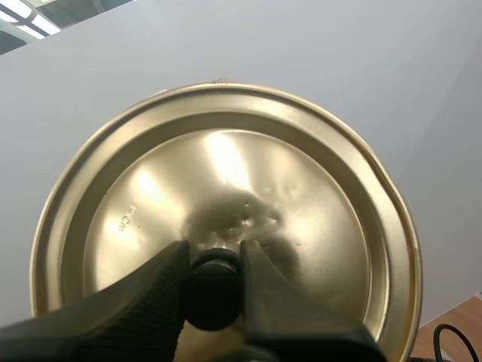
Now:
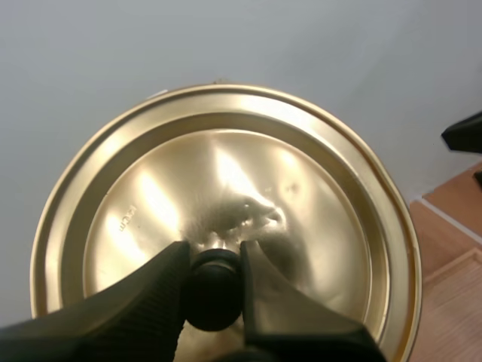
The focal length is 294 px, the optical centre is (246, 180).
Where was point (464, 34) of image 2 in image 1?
[471, 145]
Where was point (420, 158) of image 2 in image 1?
[461, 247]
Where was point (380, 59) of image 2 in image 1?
[400, 168]
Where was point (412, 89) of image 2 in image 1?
[435, 188]
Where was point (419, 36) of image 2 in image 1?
[430, 150]
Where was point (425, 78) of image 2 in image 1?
[445, 179]
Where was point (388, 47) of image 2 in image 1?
[405, 159]
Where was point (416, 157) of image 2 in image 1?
[456, 245]
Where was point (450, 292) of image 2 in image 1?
out of view
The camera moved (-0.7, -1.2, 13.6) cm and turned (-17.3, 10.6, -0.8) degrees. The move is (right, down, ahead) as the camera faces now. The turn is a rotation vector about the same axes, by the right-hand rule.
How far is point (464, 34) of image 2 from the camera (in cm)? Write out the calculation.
Match in image 1: (471, 145)
Lens distortion: small
Without the rotation = (471, 145) rotated by (17.3, -10.6, 0.8) degrees = (409, 61)
Parallax in x = 409 - 464 = -55 px
Pixels from centre = 409 - 246 = 163 px
Depth = (focal length * move right - pixels from centre * move ahead) / parallax = (294 * (-0.7) - 163 * 13.6) / (-55) = (-205.8 - 2216.8) / (-55) = -2422.6 / (-55) = 44.0 cm
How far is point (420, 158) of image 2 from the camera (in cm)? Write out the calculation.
Match in image 1: (461, 247)
Lens distortion: small
Without the rotation = (461, 247) rotated by (17.3, -10.6, 0.8) degrees = (383, 157)
Parallax in x = 383 - 420 = -37 px
Pixels from centre = 383 - 246 = 137 px
Depth = (focal length * move right - pixels from centre * move ahead) / parallax = (294 * (-0.7) - 137 * 13.6) / (-37) = (-205.8 - 1863.2) / (-37) = -2069 / (-37) = 55.9 cm
